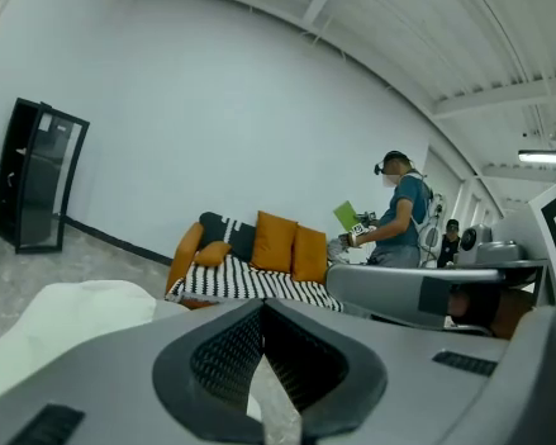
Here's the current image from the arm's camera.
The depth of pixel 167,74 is 1242 mm.
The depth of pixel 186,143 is 1457 mm.
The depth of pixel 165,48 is 1158 mm.
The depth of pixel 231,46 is 1317 mm.
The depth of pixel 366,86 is 1732 mm.
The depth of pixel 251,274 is 1394 mm.
